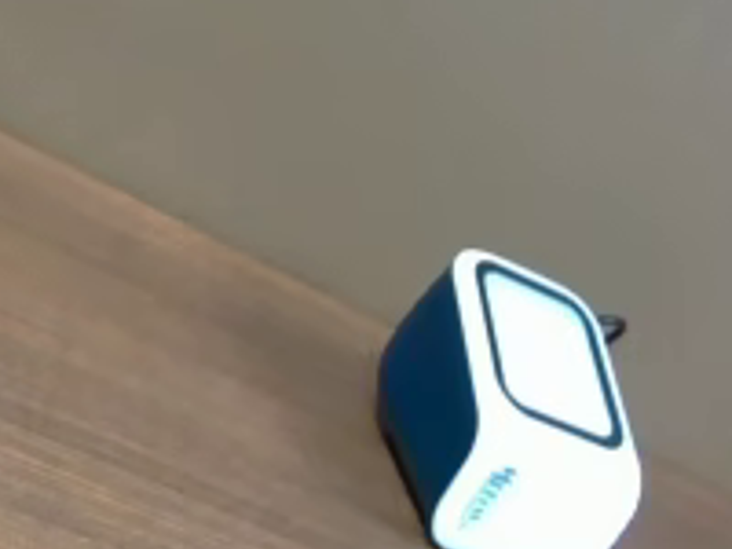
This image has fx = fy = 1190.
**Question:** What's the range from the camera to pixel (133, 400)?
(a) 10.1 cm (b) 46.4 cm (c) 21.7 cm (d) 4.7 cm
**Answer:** (b)

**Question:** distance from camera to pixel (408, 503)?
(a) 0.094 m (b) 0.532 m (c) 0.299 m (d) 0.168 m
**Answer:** (b)

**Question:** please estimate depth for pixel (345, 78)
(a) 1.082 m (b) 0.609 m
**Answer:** (b)

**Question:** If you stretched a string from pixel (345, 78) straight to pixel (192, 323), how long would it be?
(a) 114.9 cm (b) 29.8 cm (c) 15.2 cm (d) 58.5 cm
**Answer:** (c)

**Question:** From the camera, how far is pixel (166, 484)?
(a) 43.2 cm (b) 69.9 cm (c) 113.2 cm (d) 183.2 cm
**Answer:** (a)

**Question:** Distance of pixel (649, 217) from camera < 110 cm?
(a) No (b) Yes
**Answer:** (b)

